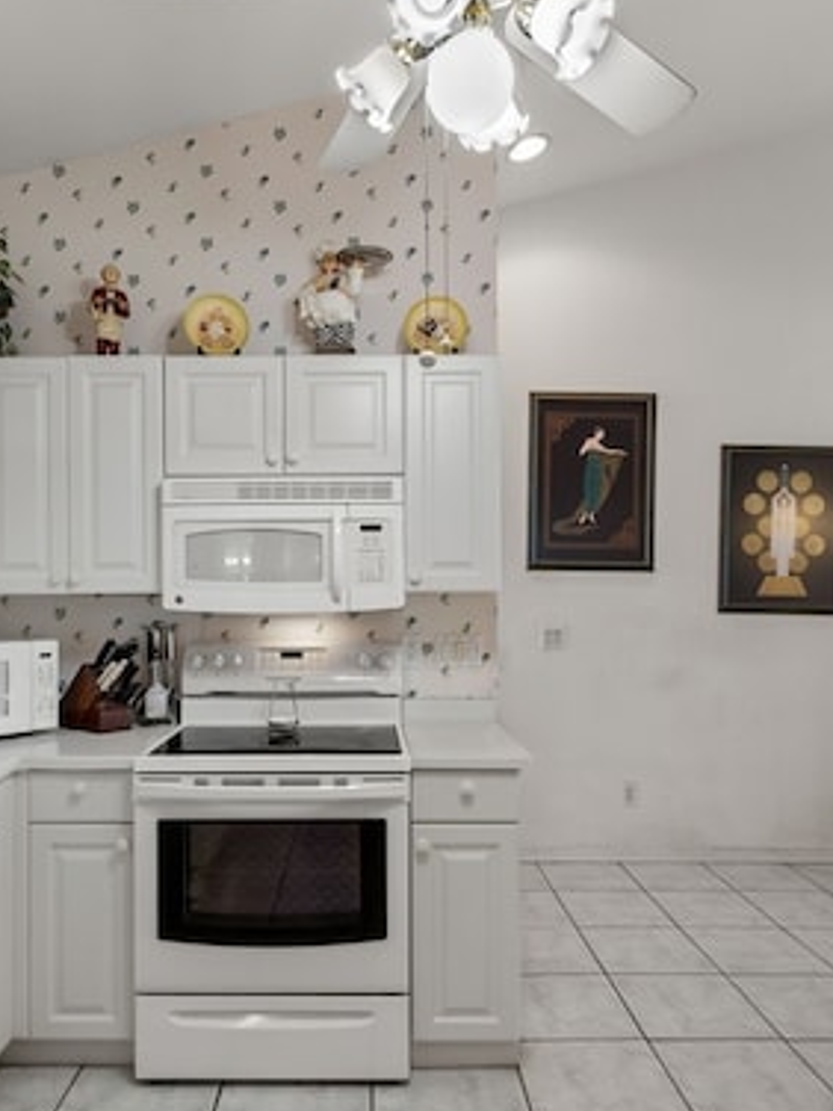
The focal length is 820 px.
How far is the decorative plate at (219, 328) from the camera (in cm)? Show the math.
Opposite edges: (180, 324), (251, 324)
Real size ≈ 24.9 cm
Size in the image = 251 − 180 = 71 px
Distance = focal length × real size / size in the image = 820 × 24.9 / 71 = 287.6 cm
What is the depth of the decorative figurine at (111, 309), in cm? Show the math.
Opposite edges: (109, 263), (109, 356)
Real size ≈ 32.2 cm
Size in the image = 356 − 263 = 93 px
Distance = focal length × real size / size in the image = 820 × 32.2 / 93 = 283.9 cm
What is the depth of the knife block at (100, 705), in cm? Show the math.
Opposite edges: (60, 712), (133, 712)
Real size ≈ 23.9 cm
Size in the image = 133 − 60 = 73 px
Distance = focal length × real size / size in the image = 820 × 23.9 / 73 = 268.5 cm
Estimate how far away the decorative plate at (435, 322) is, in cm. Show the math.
Opposite edges: (401, 327), (470, 327)
Real size ≈ 24.1 cm
Size in the image = 470 − 401 = 69 px
Distance = focal length × real size / size in the image = 820 × 24.1 / 69 = 286.4 cm
